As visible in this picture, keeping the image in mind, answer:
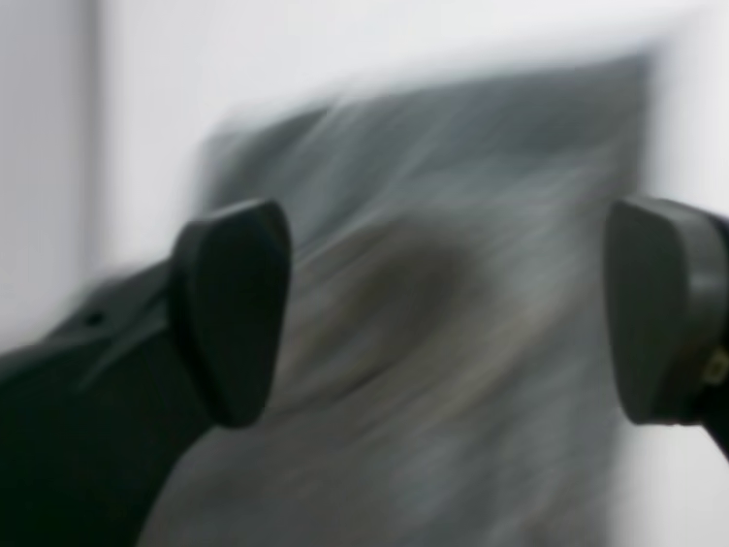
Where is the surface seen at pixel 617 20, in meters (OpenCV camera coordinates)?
(0.095, -0.096, 0.184)

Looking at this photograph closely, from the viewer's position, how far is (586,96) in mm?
190

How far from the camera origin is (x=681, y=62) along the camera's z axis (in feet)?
0.56

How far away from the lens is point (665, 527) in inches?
6.96

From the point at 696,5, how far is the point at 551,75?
56 mm

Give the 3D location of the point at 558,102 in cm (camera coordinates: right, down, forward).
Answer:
(7.6, -6.7, 19.5)

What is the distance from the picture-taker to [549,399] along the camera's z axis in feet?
0.65

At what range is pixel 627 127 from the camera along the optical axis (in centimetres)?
18.2

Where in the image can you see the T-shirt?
[451, 454]

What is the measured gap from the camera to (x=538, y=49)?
0.659ft

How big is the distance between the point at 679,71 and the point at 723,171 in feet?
0.13

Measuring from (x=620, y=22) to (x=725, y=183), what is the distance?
7.2 centimetres

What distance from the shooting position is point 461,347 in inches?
8.38

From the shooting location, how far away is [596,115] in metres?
0.19
